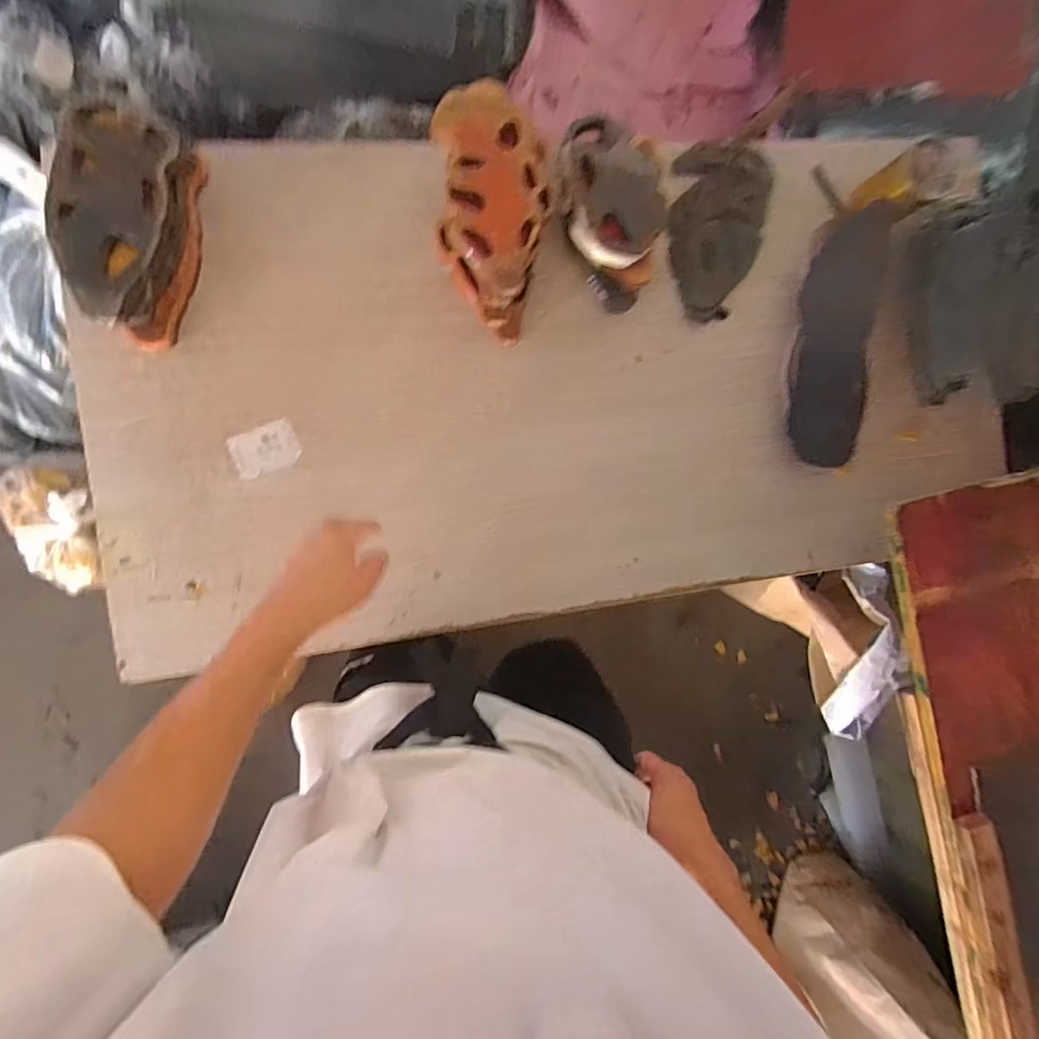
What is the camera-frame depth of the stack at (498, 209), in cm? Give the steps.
Opposite edges: (488, 78), (501, 341)
Actual span parallel to the image plane ≈ 29.0 cm
Apparent span = √((501 − 488)² + (341 − 78)²) = 263 px
Focal length ≈ 550 px
Distance = focal length × actual span ÷ apparent span = 550 × 29.0 ÷ 263 = 60.6 cm
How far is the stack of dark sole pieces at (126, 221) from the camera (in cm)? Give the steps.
Opposite edges: (127, 99), (114, 325)
Actual span parallel to the image plane ≈ 23.1 cm
Apparent span = √((127 − 114)² + (325 − 99)²) = 226 px
Distance = focal length × actual span ÷ apparent span = 550 × 23.1 ÷ 226 = 56.2 cm
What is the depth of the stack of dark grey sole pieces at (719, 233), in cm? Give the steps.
Opposite edges: (725, 141), (710, 322)
Actual span parallel to the image plane ≈ 23.9 cm
Apparent span = √((725 − 710)² + (322 − 141)²) = 182 px
Distance = focal length × actual span ÷ apparent span = 550 × 23.9 ÷ 182 = 72.2 cm
